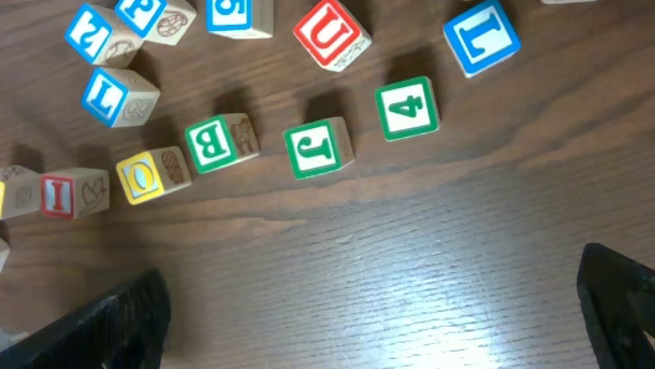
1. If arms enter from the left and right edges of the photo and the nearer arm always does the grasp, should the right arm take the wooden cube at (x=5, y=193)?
no
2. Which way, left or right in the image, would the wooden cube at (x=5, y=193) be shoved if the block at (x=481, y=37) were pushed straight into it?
left
